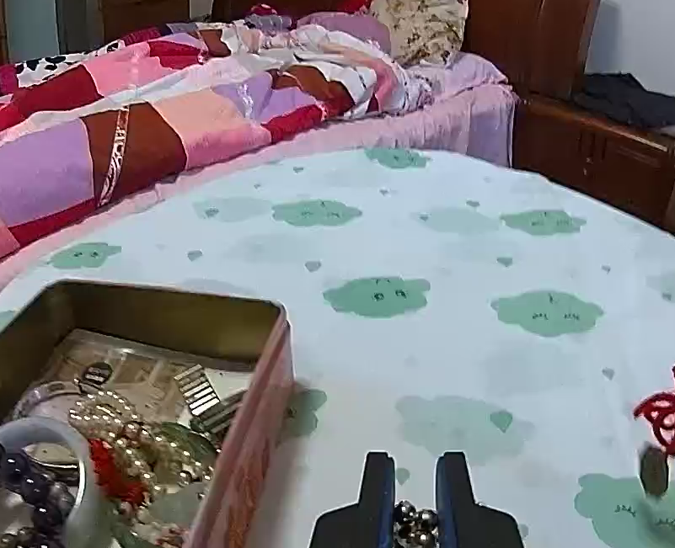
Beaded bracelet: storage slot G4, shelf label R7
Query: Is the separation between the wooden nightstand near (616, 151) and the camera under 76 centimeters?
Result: no
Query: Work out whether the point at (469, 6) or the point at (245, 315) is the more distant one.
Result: The point at (469, 6) is more distant.
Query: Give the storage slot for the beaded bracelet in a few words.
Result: Slot G4
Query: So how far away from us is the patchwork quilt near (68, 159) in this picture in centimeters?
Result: Roughly 78.0 centimeters.
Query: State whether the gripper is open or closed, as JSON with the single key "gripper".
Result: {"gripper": "open"}
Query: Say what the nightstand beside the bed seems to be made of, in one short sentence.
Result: It seems to be made of dark reddish-brown wood.
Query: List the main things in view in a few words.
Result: Bed, quilt, pillow, cloud-print tablecloth, box of jewelry, nightstand, gripper
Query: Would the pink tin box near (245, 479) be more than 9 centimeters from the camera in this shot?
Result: yes
